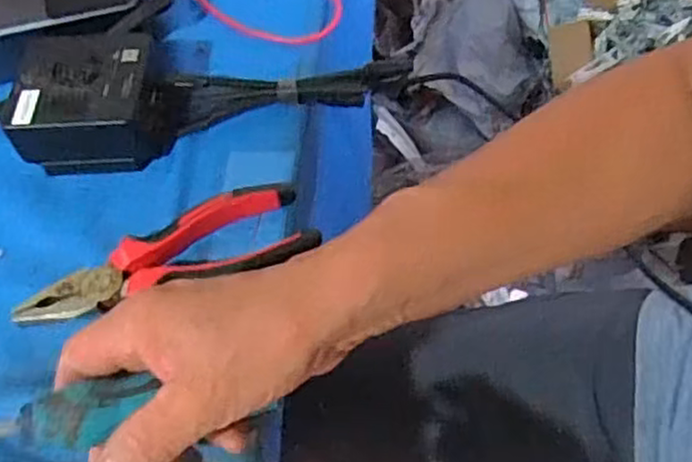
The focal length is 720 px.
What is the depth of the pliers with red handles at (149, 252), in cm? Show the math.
Edge pixels: (12, 314), (318, 232)
Actual span ≈ 17.8 cm
Span in the image = √((318 − 12)² + (314 − 232)²) = 317 px
Distance = focal length × actual span / span in the image = 720 × 17.8 / 317 = 40.4 cm
